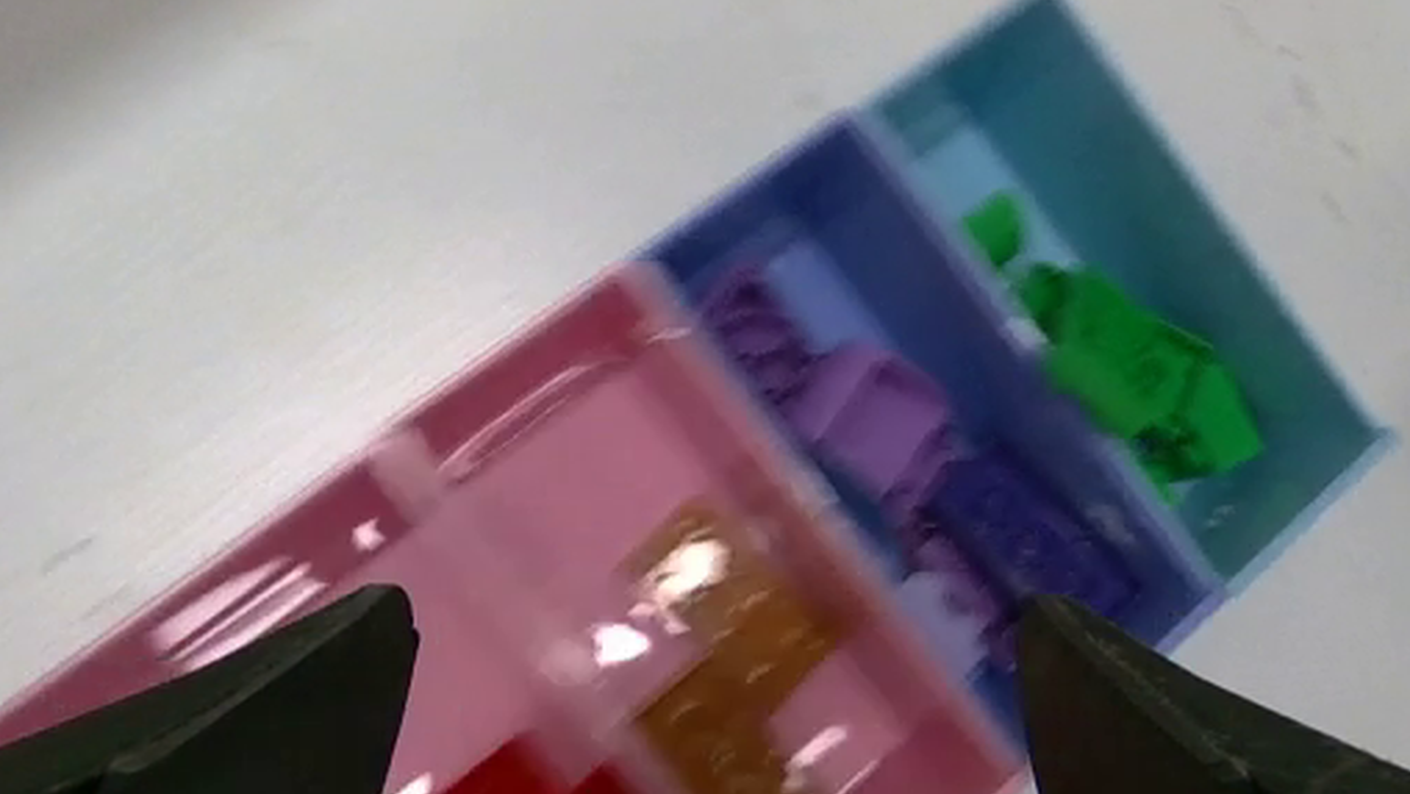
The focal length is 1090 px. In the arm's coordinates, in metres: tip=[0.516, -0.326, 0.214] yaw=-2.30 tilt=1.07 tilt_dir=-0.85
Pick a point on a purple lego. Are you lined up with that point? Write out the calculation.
Purple lego: at (870, 415)
Where the gripper would land if it went straight down: (604, 651)
Error right in the picture ~ 0.066 m
Error up in the picture ~ 0.063 m
Picture right, in the arm's axes = (cos(yaw), sin(yaw)) = (cos(-2.30), sin(-2.30)) = (-0.666, -0.746)
Picture up, in the arm's axes = (-sin(yaw), cos(yaw)) = (0.746, -0.666)
Move = error right * picture right + error up * picture up = 0.066 * (-0.666, -0.746) + 0.063 * (0.746, -0.666) = (0.003, -0.091) m
New position = tip + move = (0.516, -0.326) + (0.003, -0.091) = (0.519, -0.417) m
Distance to move = sqrt(0.003**2 + (-0.091)**2) = 0.091 m
Lined up (within 0.02 m)? 0.091 >= 0.02, so no
